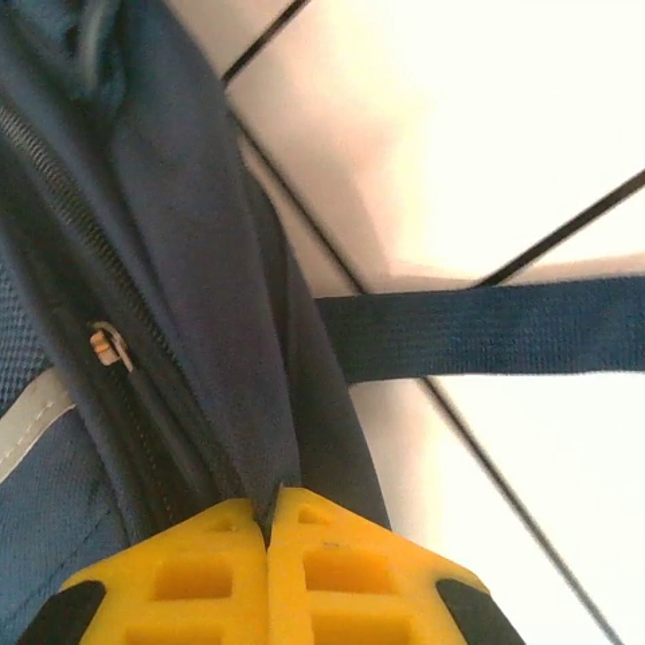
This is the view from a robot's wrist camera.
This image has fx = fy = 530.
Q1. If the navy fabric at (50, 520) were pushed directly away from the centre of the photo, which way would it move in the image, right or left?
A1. left

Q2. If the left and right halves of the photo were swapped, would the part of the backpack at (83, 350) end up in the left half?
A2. no

